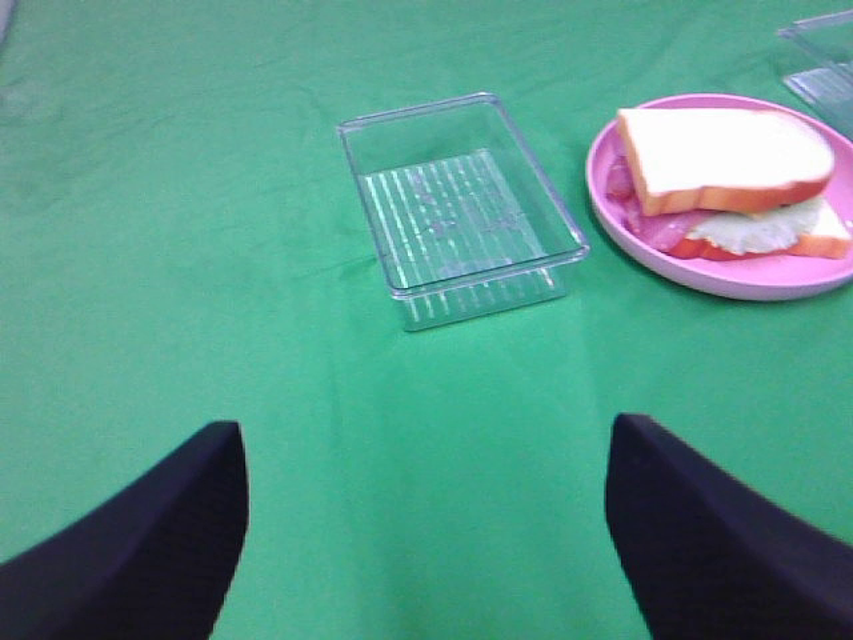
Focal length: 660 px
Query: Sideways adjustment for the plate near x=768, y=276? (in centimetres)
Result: right by 23.9 cm
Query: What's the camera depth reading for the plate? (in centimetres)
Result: approximately 45.1 cm
